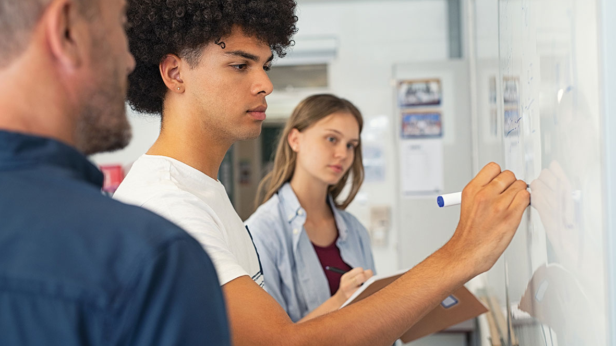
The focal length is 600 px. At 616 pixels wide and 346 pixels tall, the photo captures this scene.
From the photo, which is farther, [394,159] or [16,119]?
[394,159]

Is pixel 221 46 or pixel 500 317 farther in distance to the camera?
pixel 500 317

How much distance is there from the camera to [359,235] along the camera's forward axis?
2.28 meters

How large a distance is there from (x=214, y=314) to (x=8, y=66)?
0.85 ft

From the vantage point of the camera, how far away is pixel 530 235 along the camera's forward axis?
1028mm

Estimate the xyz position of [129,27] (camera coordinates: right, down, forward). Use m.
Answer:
(-0.39, -0.32, 1.30)

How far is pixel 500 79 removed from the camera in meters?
1.43

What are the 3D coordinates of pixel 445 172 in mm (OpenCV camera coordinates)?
(885, -2, 3839)

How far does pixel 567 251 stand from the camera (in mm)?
731

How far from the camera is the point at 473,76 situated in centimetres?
316

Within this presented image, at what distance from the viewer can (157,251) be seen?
45 cm

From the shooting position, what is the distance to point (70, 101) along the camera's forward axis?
1.65 ft

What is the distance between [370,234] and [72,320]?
4382mm

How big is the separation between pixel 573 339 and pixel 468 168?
315 centimetres

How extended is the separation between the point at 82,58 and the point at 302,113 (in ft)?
6.08

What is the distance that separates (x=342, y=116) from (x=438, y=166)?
169 centimetres

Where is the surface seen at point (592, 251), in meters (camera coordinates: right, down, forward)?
(0.29, 0.08, 0.61)

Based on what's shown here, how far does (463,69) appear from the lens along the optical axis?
382 centimetres

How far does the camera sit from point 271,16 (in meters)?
1.33

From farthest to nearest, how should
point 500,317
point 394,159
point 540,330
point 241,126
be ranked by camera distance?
1. point 394,159
2. point 500,317
3. point 241,126
4. point 540,330

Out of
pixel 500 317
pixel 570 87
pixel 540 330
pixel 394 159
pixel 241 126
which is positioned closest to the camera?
pixel 570 87

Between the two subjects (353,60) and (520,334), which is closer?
(520,334)

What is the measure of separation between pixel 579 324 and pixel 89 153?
571 millimetres
